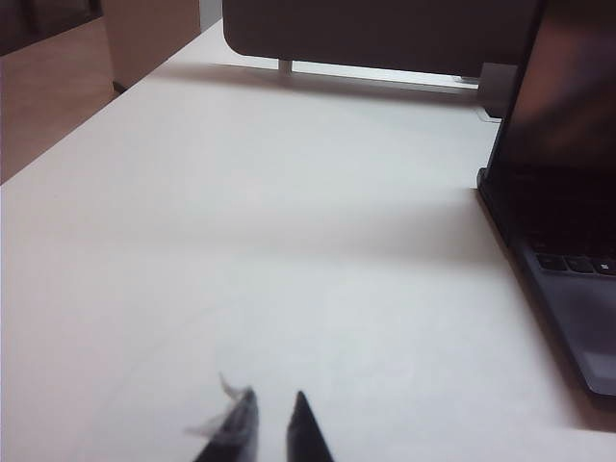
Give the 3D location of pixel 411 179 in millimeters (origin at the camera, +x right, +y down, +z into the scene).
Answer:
(100, -56, 460)

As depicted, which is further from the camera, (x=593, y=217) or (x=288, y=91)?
(x=288, y=91)

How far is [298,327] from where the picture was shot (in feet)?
0.927

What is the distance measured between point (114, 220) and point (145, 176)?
3.04 inches

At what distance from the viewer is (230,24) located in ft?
2.291

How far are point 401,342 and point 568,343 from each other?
98mm

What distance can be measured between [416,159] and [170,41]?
5.967 ft

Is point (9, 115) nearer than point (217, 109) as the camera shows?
No

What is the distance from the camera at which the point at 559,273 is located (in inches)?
12.37

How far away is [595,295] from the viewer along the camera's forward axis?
299 mm

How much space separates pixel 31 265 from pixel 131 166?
0.156m

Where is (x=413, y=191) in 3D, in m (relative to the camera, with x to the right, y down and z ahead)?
(0.098, -0.042, 0.441)

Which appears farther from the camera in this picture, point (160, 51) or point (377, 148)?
point (160, 51)

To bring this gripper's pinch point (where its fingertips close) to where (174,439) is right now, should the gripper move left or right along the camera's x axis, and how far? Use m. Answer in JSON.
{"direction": "left", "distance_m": 0.061}

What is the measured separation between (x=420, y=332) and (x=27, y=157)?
2116mm

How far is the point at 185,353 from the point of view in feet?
0.855

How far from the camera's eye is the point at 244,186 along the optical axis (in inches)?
16.73

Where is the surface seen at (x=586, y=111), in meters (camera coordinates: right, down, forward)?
(0.237, -0.106, 0.386)

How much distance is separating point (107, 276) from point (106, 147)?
0.217 metres

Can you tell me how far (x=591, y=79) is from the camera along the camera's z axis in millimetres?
372

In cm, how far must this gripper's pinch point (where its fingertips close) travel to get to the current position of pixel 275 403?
15.4

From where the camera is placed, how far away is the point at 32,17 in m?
3.439

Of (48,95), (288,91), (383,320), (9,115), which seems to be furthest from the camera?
(48,95)

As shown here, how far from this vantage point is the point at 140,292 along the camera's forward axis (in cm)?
29.9

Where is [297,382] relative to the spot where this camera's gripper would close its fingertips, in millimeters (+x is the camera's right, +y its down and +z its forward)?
(-1, 48, 155)

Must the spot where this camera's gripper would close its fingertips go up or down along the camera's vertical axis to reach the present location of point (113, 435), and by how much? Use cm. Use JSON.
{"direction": "down", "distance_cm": 6.3}

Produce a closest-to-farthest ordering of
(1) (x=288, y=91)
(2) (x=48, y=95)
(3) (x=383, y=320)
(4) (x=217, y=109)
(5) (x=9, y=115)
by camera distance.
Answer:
1. (3) (x=383, y=320)
2. (4) (x=217, y=109)
3. (1) (x=288, y=91)
4. (5) (x=9, y=115)
5. (2) (x=48, y=95)
